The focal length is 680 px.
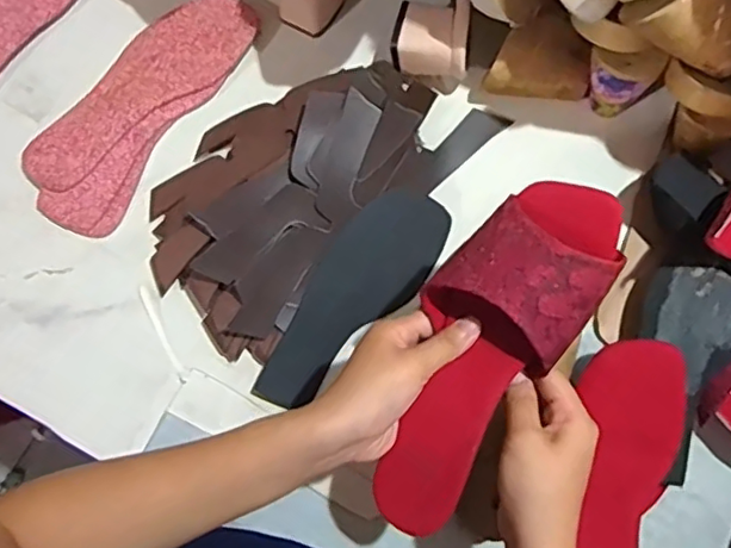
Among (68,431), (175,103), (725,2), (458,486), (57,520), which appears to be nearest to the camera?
(57,520)

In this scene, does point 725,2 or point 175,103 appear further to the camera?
point 175,103

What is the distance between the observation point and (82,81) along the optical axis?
63.0cm

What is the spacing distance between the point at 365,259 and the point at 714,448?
1.065 feet

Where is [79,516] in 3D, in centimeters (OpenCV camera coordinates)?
(-15.3, 13.0, 37.1)

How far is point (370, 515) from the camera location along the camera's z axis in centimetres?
53.8

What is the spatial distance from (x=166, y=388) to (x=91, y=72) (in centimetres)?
29.9

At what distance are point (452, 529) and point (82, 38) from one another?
547mm

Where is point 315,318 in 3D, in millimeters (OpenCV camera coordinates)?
(-41, 37, 568)

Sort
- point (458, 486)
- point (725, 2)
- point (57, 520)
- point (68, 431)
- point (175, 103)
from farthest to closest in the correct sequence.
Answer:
point (175, 103)
point (68, 431)
point (725, 2)
point (458, 486)
point (57, 520)

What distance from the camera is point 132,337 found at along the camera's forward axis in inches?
22.93

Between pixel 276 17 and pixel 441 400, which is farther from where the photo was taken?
pixel 276 17

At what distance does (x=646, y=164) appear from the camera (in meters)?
0.600

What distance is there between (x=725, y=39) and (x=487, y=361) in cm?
28.0

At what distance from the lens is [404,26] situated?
577mm

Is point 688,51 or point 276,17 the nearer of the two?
point 688,51

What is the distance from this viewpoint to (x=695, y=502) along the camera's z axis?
1.758 ft

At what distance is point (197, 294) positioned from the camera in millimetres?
572

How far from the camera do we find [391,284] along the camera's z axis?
0.583 metres

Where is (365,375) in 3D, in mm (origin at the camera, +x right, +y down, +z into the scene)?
(0, 60, 400)

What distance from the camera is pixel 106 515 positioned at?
37.5cm

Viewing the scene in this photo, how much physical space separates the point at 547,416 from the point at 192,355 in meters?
0.305

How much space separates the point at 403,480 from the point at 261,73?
1.323 ft
